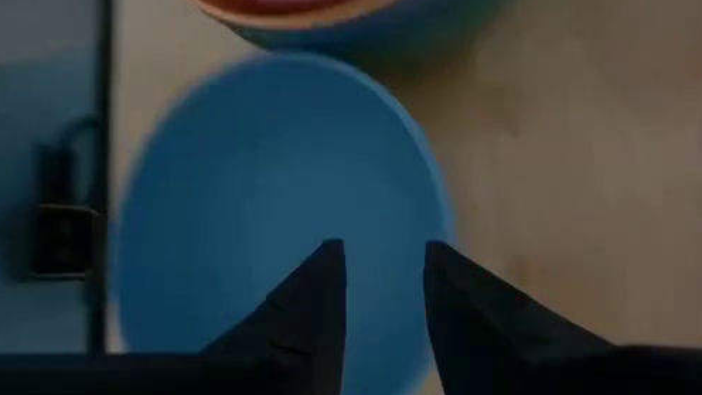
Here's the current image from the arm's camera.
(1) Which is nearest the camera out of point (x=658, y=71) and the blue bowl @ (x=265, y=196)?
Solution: point (x=658, y=71)
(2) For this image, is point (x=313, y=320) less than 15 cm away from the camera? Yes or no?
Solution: yes
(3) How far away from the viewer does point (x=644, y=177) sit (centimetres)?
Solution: 18.0 cm
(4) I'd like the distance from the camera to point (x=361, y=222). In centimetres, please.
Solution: 22.2 cm
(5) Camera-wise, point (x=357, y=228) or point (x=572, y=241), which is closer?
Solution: point (x=572, y=241)
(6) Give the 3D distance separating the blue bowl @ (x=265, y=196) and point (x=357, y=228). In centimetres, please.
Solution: 4.9 cm
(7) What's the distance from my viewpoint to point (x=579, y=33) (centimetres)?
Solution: 19.5 cm
